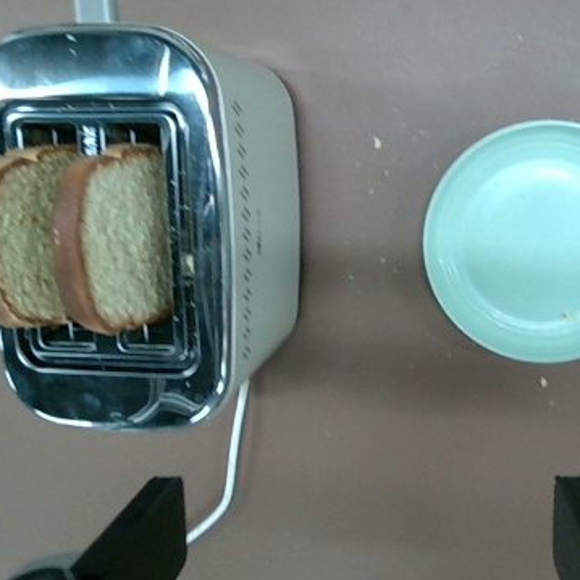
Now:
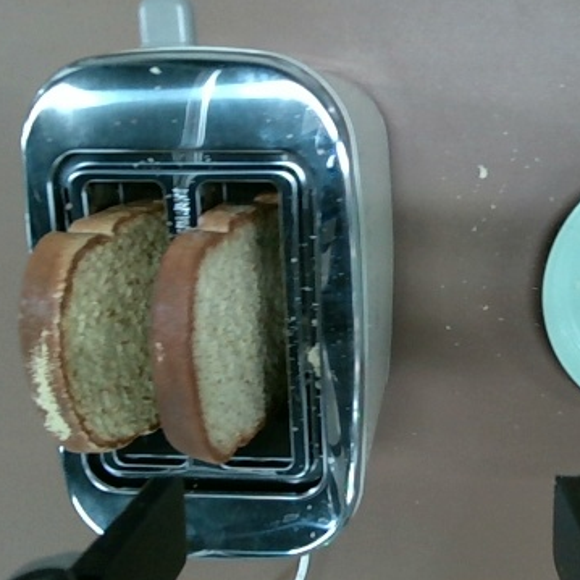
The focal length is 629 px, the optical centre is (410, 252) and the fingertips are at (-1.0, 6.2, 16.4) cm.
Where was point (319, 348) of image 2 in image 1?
[193, 253]
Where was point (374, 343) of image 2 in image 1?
[254, 262]
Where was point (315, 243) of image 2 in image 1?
[190, 170]
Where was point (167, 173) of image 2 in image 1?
[81, 116]
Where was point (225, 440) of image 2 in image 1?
[113, 316]
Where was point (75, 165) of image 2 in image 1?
[13, 110]
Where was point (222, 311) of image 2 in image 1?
[112, 215]
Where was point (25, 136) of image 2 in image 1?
out of view
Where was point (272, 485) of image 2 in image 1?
[159, 367]
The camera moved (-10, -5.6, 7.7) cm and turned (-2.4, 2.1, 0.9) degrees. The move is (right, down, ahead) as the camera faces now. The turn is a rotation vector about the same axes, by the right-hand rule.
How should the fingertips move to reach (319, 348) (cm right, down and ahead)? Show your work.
In image 1: (193, 253)
Lens distortion: small
Without the rotation = (193, 253) rotated by (2.4, -2.1, -0.9) degrees = (167, 230)
Shift in x = 167 - 319 = -152 px
Pixels from centre = 167 - 410 = -243 px
Depth = (focal length · move right - pixels from centre · move ahead) / shift = (629 · (-10) - (-243) · 7.7) / (-152) = (-6290 - (-1871.1)) / (-152) = -4418.9 / (-152) = 29.1 cm
Right of the camera = (x - centre x) · depth / focal length = (319 - 410) · 29.1 / 629 = -4.2 cm
Down from the camera = (y - centre y) · depth / focal length = (348 - 252) · 29.1 / 629 = 4.4 cm
From the fingertips = (right, down, depth) - fingertips = (-4.2, 4.4, 29.1) - (-1.0, 6.2, 16.4) = (-3.2, -1.8, 12.7) cm
Would closing now pinch that exact spot? no
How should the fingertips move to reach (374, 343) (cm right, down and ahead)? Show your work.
In image 1: (254, 262)
Lens distortion: small
Without the rotation = (254, 262) rotated by (2.4, -2.1, -0.9) degrees = (229, 238)
Shift in x = 229 - 374 = -145 px
Pixels from centre = 229 - 410 = -181 px
Depth = (focal length · move right - pixels from centre · move ahead) / shift = (629 · (-10) - (-181) · 7.7) / (-145) = (-6290 - (-1393.7)) / (-145) = -4896.3 / (-145) = 33.8 cm
Right of the camera = (x - centre x) · depth / focal length = (374 - 410) · 33.8 / 629 = -1.9 cm
Down from the camera = (y - centre y) · depth / focal length = (343 - 252) · 33.8 / 629 = 4.9 cm
From the fingertips = (right, down, depth) - fingertips = (-1.9, 4.9, 33.8) - (-1.0, 6.2, 16.4) = (-0.9, -1.3, 17.4) cm
Would closing now pinch that exact spot? no
